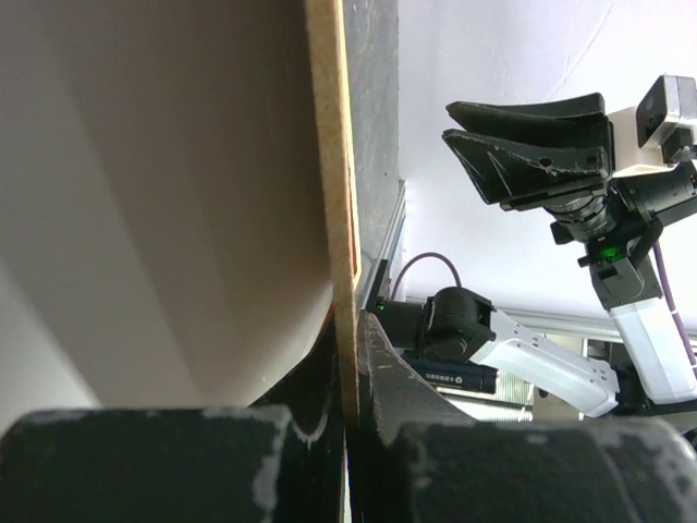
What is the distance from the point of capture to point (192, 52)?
7.70 inches

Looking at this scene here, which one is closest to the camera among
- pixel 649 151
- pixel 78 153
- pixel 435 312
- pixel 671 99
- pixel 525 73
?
pixel 78 153

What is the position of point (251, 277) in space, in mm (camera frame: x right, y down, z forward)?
(-56, 9, 273)

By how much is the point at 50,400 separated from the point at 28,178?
0.217 feet

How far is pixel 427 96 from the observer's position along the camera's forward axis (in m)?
0.727

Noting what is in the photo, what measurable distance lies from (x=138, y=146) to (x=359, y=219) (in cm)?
36.8

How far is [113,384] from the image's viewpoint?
0.169 m

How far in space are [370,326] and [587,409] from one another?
575 mm

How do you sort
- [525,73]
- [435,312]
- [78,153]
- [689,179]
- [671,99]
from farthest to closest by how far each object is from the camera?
[525,73]
[435,312]
[689,179]
[671,99]
[78,153]

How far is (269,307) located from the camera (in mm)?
301

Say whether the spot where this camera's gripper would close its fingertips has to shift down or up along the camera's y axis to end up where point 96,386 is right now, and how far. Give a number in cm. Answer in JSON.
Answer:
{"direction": "down", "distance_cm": 2.4}

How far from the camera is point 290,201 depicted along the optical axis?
12.59 inches

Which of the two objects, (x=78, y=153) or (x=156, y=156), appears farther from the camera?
(x=156, y=156)

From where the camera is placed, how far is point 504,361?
23.01 inches

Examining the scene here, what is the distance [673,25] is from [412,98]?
0.355 metres

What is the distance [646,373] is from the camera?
537mm

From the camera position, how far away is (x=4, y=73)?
0.121 m

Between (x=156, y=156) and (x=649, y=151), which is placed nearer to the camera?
(x=156, y=156)

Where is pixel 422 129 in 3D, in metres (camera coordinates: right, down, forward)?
(0.120, -0.215, 0.763)

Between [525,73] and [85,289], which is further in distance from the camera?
[525,73]

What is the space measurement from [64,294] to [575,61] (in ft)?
2.326

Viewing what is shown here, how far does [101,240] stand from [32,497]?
143 mm

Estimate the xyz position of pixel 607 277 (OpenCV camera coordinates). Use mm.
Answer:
(258, 16, 462)

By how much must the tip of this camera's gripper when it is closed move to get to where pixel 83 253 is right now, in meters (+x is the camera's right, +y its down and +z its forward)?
(-0.086, -0.022, 0.001)

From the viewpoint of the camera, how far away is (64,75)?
0.450 ft

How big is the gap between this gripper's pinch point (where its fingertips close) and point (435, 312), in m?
0.458

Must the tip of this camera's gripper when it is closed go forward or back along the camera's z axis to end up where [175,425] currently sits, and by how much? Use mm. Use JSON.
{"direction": "back", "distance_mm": 116}
